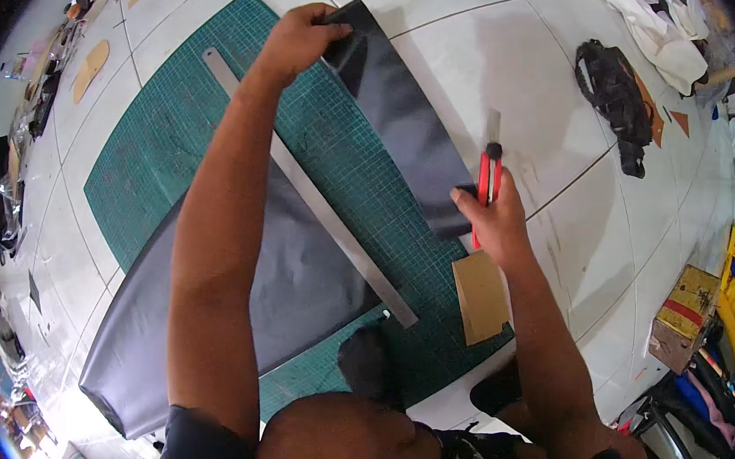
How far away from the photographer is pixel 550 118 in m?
0.398

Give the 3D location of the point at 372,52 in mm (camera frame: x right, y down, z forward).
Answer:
(5, -224, 288)

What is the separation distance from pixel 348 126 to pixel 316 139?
0.054m

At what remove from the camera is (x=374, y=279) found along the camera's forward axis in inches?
16.94

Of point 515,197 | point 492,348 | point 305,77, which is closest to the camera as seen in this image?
point 515,197

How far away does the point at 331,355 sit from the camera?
46.6cm

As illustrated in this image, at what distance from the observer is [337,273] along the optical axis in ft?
1.407

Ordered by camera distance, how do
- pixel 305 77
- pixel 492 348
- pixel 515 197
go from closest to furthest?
pixel 515 197 < pixel 305 77 < pixel 492 348

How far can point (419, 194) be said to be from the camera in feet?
1.187

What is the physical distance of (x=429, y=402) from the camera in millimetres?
636

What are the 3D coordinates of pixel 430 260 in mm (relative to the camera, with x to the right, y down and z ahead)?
(104, 51, 439)

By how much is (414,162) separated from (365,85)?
0.387 ft

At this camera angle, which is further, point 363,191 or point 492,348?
point 492,348

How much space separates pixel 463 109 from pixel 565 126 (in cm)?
23.0

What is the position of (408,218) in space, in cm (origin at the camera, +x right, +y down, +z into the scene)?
(6.5, -1.7, 42.4)

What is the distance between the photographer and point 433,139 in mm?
319

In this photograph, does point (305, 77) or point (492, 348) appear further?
point (492, 348)

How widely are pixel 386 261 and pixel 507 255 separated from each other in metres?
0.203

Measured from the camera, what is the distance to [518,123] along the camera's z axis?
1.311 feet

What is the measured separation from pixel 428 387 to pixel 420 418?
26.9 centimetres

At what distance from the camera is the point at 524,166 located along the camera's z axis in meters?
0.417

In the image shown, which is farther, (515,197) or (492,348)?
(492,348)

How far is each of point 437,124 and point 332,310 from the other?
0.332 metres
